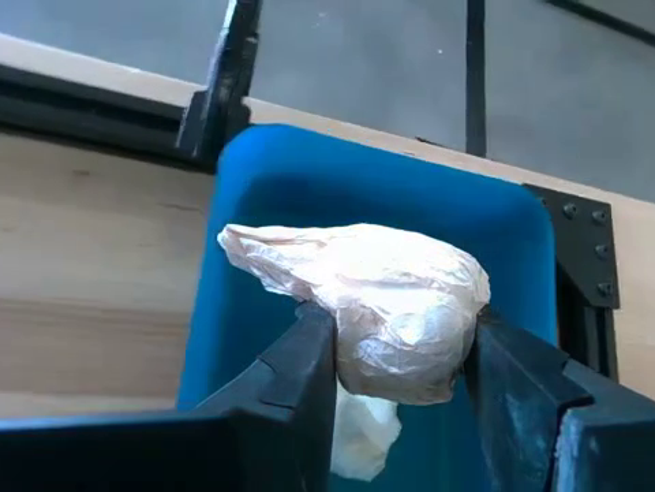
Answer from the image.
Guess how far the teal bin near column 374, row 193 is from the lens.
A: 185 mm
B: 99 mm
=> A
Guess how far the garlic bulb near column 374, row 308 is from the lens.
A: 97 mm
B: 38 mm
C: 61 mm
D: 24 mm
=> A
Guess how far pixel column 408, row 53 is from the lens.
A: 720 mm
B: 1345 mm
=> B
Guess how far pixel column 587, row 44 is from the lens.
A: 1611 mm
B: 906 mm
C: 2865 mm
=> A
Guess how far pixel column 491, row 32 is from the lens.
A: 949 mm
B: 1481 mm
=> B
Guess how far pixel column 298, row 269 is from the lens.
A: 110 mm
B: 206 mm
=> A
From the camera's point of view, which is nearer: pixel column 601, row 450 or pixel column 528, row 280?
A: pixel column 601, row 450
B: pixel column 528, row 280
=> A
